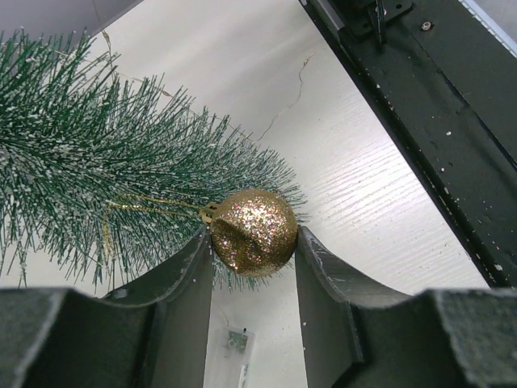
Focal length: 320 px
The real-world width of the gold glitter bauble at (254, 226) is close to 0.04 m.
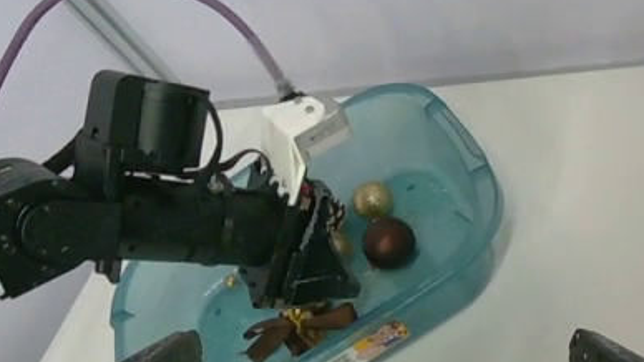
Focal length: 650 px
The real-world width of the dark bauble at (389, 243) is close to 0.05 m.
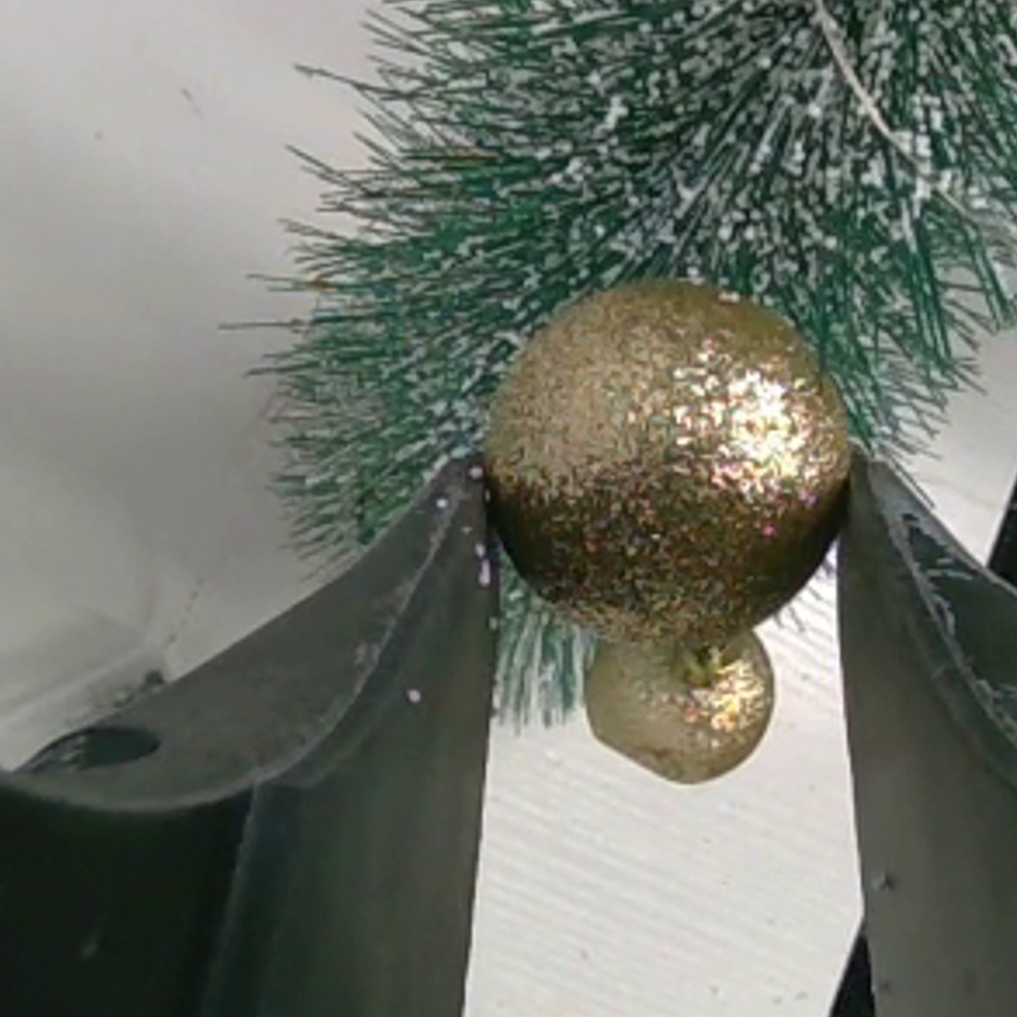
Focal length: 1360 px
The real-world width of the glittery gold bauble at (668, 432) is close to 0.04 m.
